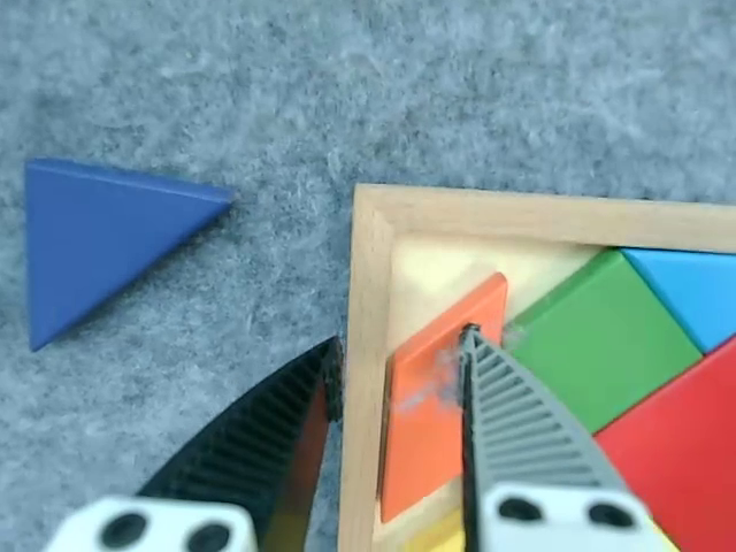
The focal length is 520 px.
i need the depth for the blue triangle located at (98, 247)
11.8 centimeters.
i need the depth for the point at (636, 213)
11.6 centimeters.
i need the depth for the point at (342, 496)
14.2 centimeters.
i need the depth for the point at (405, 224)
11.8 centimeters.
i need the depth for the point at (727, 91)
11.6 centimeters.
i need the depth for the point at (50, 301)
12.2 centimeters.
